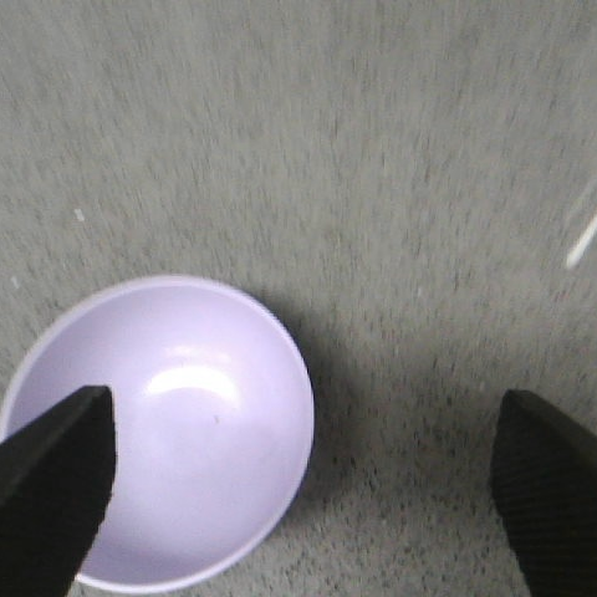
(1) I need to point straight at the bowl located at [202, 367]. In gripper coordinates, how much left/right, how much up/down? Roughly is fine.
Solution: Left 53 mm, then down 85 mm
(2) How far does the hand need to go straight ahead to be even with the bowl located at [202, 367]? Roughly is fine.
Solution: 177 mm
